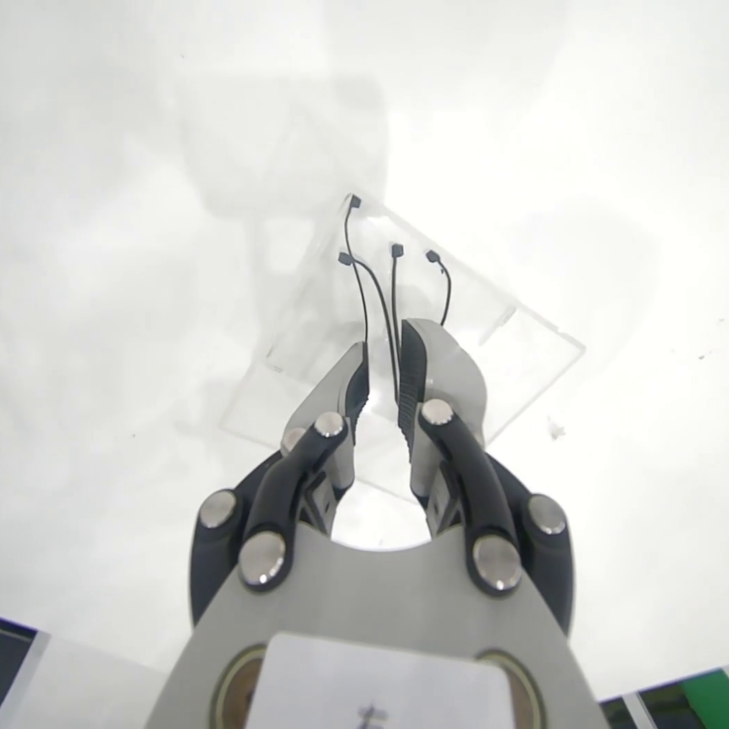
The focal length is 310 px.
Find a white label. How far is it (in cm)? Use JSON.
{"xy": [314, 682], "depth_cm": 4.3}
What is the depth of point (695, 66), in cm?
10.4
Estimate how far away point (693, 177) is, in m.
0.120
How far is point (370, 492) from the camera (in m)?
0.188
